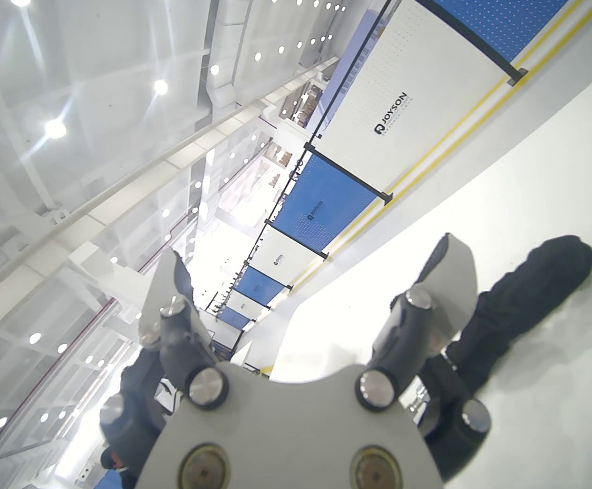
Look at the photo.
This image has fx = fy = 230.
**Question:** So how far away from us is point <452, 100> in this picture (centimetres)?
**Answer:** About 181.7 cm

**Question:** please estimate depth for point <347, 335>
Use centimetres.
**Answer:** About 42.1 cm

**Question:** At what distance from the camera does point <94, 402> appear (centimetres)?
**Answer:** About 496.9 cm

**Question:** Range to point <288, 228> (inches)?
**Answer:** About 142.4 in

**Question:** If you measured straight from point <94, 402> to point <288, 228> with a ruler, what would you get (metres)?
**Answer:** About 6.272 m

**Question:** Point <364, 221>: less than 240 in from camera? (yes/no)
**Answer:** Yes

